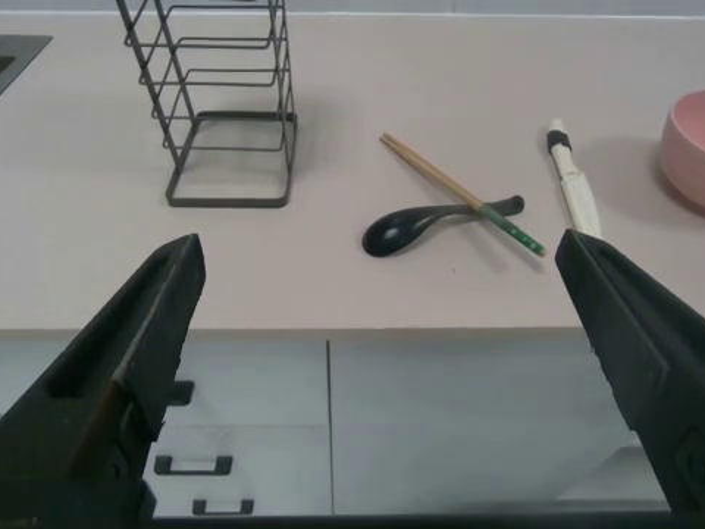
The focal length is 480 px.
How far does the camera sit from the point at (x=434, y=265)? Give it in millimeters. 408 millimeters
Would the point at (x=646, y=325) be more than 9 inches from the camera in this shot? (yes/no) no
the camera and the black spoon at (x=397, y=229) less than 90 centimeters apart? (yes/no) yes
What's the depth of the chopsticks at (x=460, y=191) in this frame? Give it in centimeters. 45.0 centimeters
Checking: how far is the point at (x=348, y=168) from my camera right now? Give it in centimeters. 49.1 centimeters
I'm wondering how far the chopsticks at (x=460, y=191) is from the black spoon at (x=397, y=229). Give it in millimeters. 89 millimeters
